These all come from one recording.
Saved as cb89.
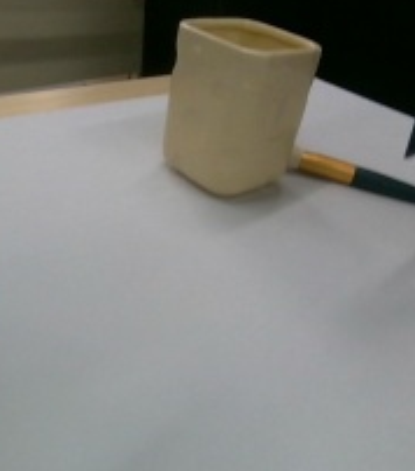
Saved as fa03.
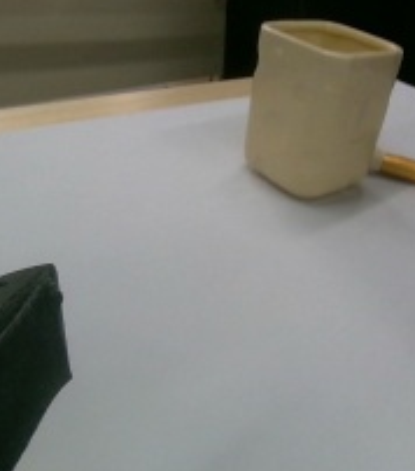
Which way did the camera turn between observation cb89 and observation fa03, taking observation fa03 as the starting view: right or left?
Right
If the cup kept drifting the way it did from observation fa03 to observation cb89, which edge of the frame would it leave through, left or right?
Left
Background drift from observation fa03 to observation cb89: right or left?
Left
